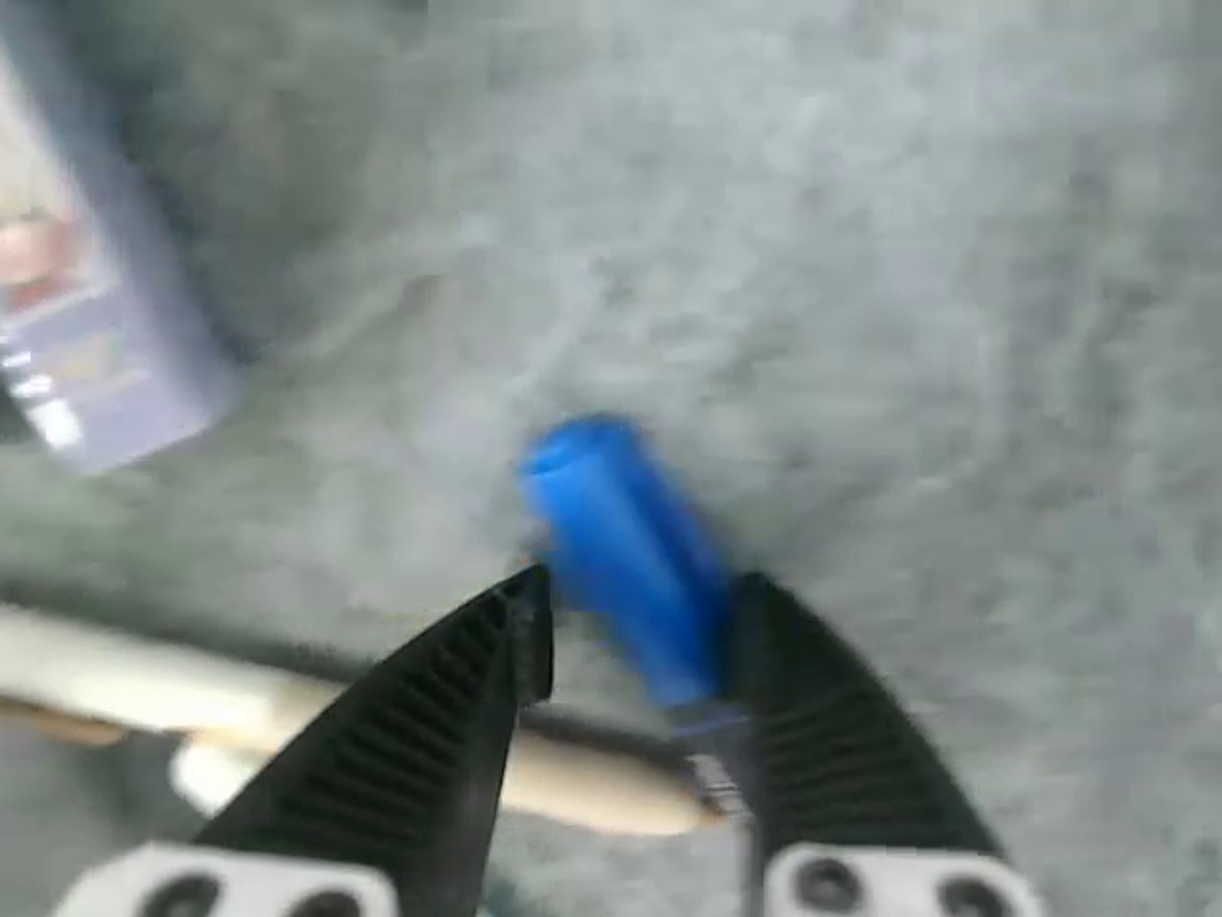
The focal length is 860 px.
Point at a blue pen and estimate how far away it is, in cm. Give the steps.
Location: (623, 528)
Endpoints: (620, 638), (722, 564)
Apparent size = √((722 − 620)² + (638 − 564)²) = 126 px
True size ≈ 1.7 cm
Depth = focal length × true size / apparent size = 860 × 1.7 / 126 = 11.6 cm
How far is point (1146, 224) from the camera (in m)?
0.104
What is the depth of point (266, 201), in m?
0.100
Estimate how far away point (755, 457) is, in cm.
11.2
